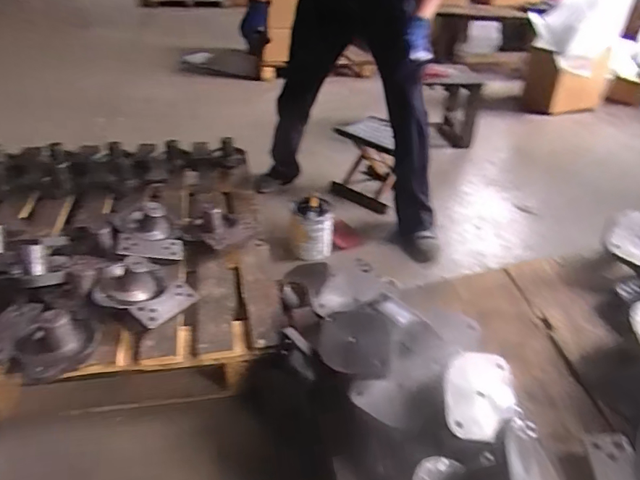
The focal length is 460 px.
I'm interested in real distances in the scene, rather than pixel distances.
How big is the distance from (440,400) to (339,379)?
0.565 feet

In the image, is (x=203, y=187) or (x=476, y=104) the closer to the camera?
(x=203, y=187)

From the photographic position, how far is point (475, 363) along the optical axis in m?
0.806

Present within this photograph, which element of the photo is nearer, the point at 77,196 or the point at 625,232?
the point at 625,232

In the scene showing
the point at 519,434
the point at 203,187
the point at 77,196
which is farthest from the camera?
the point at 203,187

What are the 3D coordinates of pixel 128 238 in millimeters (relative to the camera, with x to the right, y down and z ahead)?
(-470, -4, 1117)

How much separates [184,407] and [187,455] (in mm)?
100

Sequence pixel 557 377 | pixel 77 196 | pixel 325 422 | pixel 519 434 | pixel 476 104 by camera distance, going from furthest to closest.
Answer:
pixel 476 104 → pixel 77 196 → pixel 557 377 → pixel 325 422 → pixel 519 434

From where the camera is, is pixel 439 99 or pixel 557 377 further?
pixel 439 99

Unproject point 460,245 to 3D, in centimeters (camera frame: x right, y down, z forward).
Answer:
(47.0, 1.9, 154.1)

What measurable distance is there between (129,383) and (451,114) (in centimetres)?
206.7

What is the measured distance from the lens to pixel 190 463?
2.928 feet

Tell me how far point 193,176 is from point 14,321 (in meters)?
0.848

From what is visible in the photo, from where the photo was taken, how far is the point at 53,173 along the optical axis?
57.14 inches

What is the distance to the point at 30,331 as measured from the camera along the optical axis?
2.972 feet

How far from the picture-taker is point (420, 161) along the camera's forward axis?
146.9 cm

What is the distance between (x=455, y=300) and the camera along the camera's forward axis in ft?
3.480

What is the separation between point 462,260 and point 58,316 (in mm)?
1144

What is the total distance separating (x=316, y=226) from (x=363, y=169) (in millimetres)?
716

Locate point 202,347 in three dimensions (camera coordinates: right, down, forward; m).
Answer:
(-0.235, 0.216, 0.919)

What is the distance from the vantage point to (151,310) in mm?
936

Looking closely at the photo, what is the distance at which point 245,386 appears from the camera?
3.088 feet

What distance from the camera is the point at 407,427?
0.737 meters
